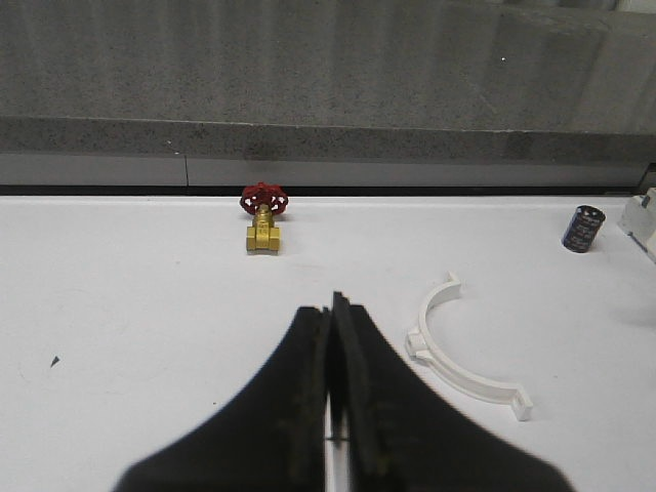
Input: Please report the distance between the lens and pixel column 559, row 287. Round it.
Output: 20 in
Input: camera to pixel column 546, row 63 distance pls
Round it.
Output: 30 in
Input: Find the depth of pixel column 181, row 151. Round it.
Output: 21 in
Input: camera to pixel column 224, row 46 distance pls
Round it.
Output: 28 in
Input: In this image, which is closer: pixel column 124, row 447 or pixel column 331, row 151?
Output: Pixel column 124, row 447
